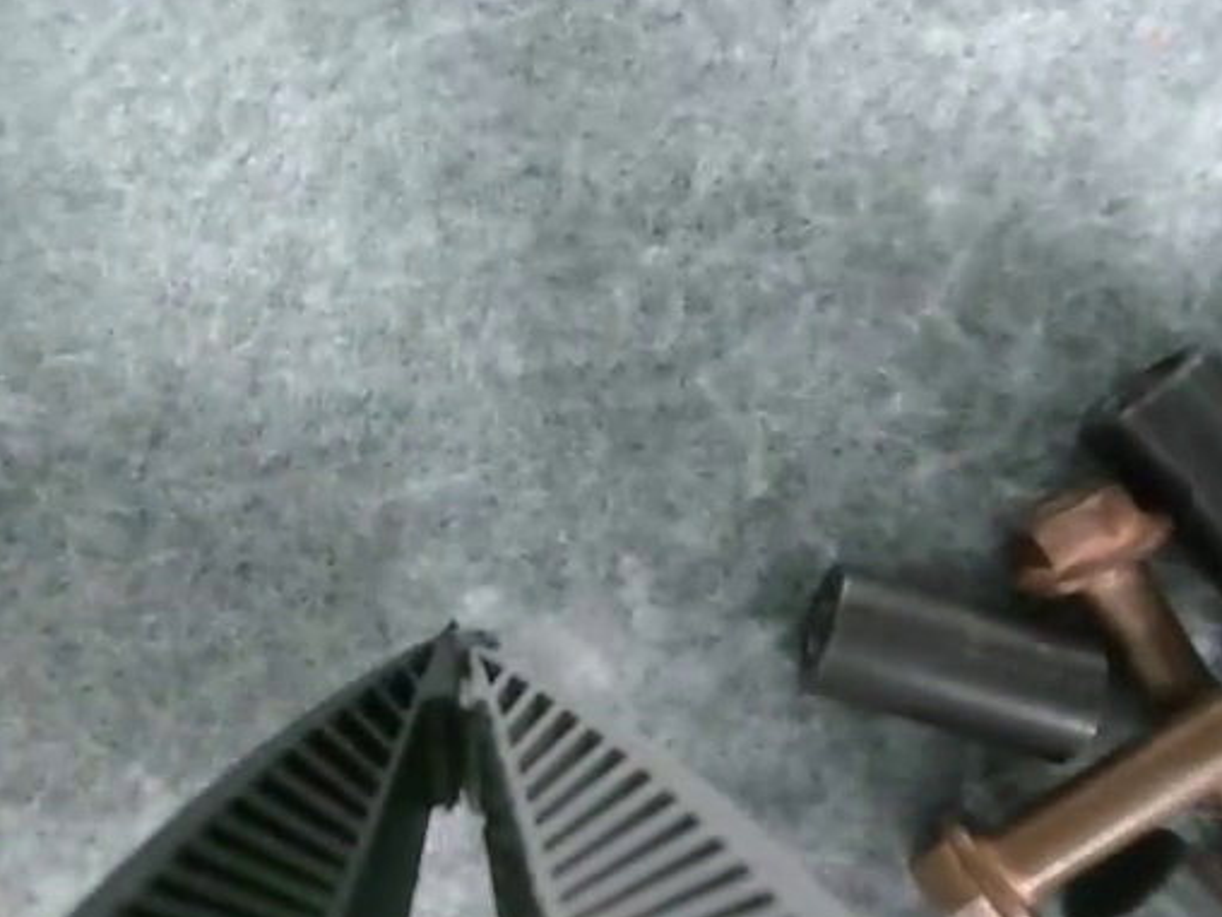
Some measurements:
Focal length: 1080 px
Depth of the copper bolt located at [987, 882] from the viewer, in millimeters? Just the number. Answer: 136
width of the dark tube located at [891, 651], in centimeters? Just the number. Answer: 1.5
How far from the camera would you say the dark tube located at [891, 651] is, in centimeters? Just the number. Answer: 14.1
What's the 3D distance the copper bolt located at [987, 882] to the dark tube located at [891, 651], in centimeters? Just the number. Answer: 3.0
